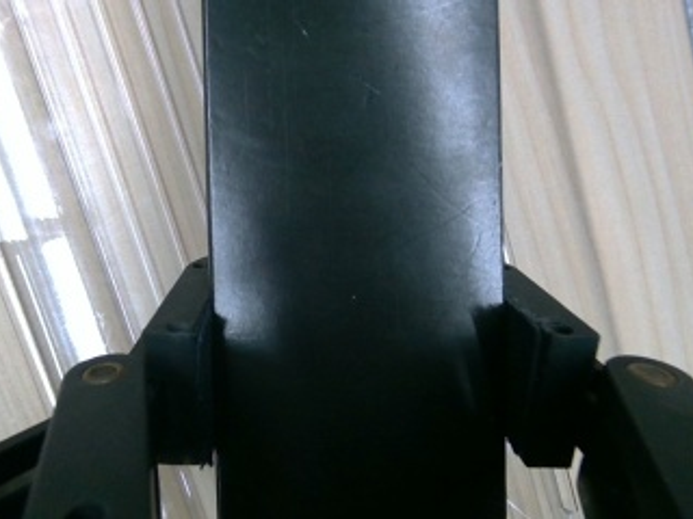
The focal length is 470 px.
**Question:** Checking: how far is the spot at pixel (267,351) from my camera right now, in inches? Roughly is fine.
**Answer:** Looks like 3 in.

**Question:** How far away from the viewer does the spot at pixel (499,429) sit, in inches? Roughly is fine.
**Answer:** 3 in from the camera.

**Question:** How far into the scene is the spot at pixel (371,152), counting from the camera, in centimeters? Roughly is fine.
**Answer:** Depth: 8 cm.

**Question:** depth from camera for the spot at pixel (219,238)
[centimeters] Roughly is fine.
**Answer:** It's roughly 8 cm from the lens.

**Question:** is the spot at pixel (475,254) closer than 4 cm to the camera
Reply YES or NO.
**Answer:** NO.

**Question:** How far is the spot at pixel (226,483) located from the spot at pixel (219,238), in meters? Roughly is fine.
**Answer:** roughly 0.04 m

